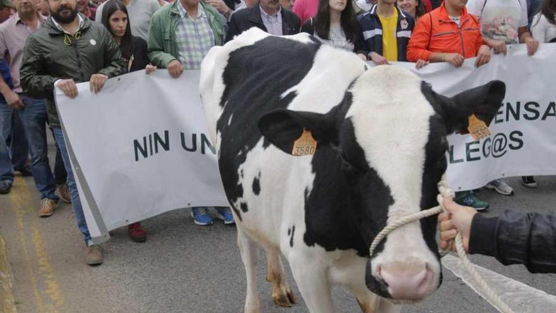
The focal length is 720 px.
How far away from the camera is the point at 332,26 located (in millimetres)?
6980

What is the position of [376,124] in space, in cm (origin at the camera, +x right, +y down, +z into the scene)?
(41, -13, 301)

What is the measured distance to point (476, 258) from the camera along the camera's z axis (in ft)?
18.6

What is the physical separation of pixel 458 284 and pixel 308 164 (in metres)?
2.19

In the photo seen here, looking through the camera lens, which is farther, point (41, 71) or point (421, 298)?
point (41, 71)

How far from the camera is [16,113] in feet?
26.4

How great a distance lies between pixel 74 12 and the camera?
586cm

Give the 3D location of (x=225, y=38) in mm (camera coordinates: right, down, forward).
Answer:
(-502, -1131, 6957)

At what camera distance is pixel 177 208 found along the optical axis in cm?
655

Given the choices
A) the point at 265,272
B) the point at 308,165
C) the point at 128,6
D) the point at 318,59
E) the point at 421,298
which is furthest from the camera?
the point at 128,6

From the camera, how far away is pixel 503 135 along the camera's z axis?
7043mm

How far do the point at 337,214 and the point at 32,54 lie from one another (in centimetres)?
345

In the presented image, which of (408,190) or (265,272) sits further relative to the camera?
(265,272)

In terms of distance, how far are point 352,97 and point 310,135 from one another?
261 millimetres

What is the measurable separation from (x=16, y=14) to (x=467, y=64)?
4.62m

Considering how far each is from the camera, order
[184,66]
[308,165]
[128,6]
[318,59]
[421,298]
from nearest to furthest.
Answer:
[421,298] → [308,165] → [318,59] → [184,66] → [128,6]

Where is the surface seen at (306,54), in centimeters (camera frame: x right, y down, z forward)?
(18, -65, 461)

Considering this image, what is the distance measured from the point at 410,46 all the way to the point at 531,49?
46.9 inches

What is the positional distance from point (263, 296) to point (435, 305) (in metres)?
1.22

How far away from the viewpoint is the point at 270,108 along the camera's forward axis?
4336mm

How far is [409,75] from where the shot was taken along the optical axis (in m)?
3.28

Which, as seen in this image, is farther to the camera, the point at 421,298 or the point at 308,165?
the point at 308,165

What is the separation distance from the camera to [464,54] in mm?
6867
